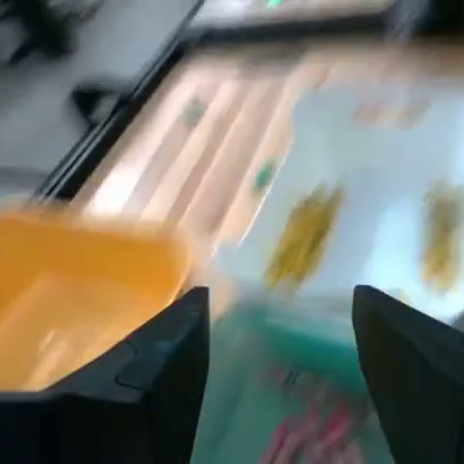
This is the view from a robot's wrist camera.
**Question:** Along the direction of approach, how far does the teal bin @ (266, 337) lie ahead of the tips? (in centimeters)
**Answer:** Around 11.8 cm

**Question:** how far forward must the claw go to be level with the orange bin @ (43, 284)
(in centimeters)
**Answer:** Around 23.1 cm

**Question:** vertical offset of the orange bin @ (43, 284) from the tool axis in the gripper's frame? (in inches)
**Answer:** Down: 4.3 in

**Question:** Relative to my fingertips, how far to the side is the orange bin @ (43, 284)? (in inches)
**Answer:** Left: 7.5 in

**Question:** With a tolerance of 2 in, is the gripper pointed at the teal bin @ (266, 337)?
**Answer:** No

